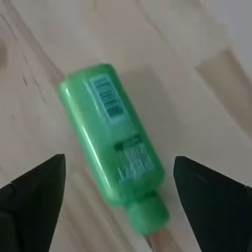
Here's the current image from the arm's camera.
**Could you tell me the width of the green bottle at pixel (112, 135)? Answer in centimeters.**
3.5 cm

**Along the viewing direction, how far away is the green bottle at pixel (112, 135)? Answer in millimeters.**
123 mm

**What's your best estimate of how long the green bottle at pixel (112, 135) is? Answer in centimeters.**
9.6 cm

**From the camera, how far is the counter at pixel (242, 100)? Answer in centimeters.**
15.6 cm

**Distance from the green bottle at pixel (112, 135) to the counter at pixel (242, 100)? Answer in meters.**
0.099 m

